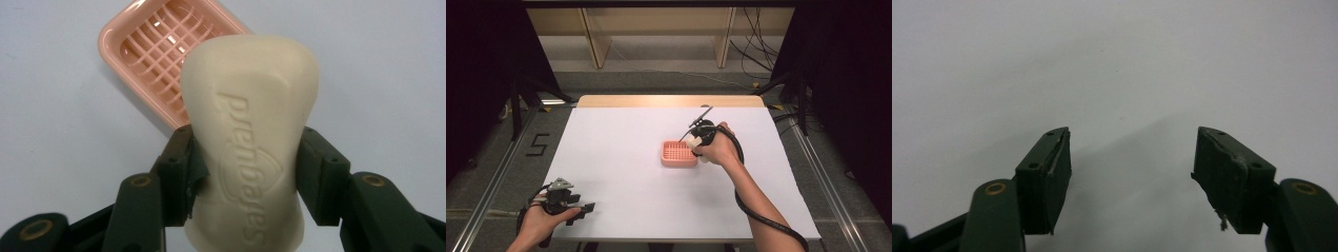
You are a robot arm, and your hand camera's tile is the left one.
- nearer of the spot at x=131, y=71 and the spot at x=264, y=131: the spot at x=264, y=131
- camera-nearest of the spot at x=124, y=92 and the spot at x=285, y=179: the spot at x=285, y=179
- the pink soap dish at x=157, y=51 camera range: 17.0 centimeters
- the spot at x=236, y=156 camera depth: 8.3 centimeters
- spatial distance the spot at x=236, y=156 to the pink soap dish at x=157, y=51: 12.2 centimeters
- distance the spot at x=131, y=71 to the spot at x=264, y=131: 11.2 centimeters
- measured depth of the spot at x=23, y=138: 17.3 centimeters
